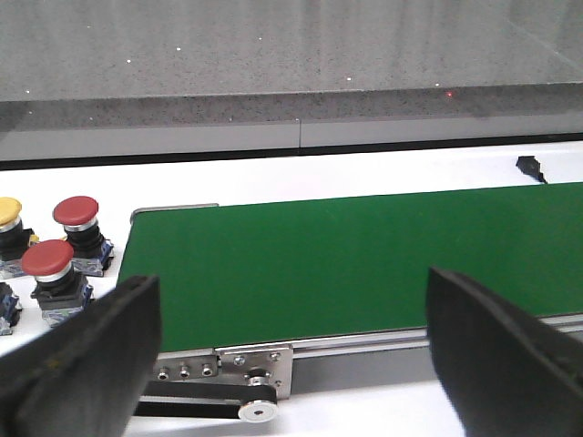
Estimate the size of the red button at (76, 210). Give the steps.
Actual size ~ 3.7 cm
Endpoints: (54, 210), (97, 210)
Size in the image = 97 - 54 = 43 px
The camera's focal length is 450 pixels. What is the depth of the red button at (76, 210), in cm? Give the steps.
Depth = focal length * actual size / size in the image = 450 * 3.7 / 43 = 38.7 cm
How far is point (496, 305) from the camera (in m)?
0.09
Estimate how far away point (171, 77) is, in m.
0.58
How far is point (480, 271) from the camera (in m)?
0.36
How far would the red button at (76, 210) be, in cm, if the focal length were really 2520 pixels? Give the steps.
Depth = focal length * actual size / size in the image = 2520 * 3.7 / 43 = 216.8 cm
